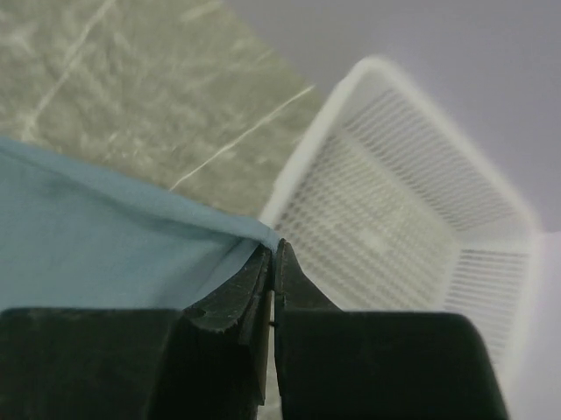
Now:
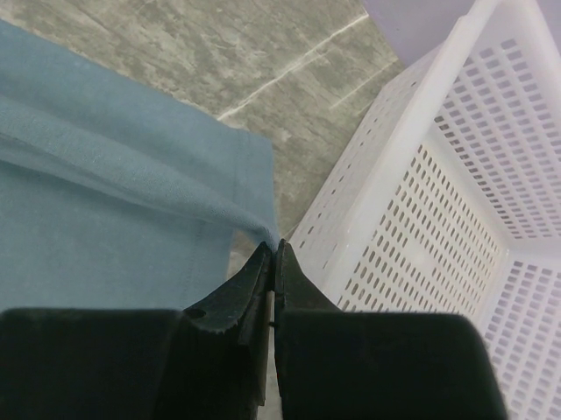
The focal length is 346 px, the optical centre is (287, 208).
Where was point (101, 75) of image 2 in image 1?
[153, 138]
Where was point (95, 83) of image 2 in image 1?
[151, 141]
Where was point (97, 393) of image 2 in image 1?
on the gripper
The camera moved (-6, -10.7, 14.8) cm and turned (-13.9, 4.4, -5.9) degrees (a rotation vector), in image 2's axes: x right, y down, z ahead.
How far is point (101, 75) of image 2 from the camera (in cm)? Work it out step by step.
Same point in image 1: (153, 138)
Lens distortion: small
With the camera's turn undone = (153, 138) rotated by (13.9, -4.4, 5.9) degrees = (121, 23)
Parallax in y = 23 - 75 = -52 px
Pixels from centre = 23 - 208 = -185 px
Depth = (focal length · move down - pixels from centre · move ahead) / parallax = (346 · (-10.7) - (-185) · 14.8) / (-52) = (-3702.2 - (-2738)) / (-52) = -964.2 / (-52) = 18.5 cm
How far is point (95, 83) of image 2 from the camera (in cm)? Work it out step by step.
Same point in image 1: (151, 141)
Lens distortion: small
With the camera's turn undone = (151, 141) rotated by (13.9, -4.4, 5.9) degrees = (119, 26)
Parallax in y = 26 - 83 = -57 px
Pixels from centre = 26 - 208 = -182 px
Depth = (focal length · move down - pixels from centre · move ahead) / parallax = (346 · (-10.7) - (-182) · 14.8) / (-57) = (-3702.2 - (-2693.6)) / (-57) = -1008.6 / (-57) = 17.7 cm
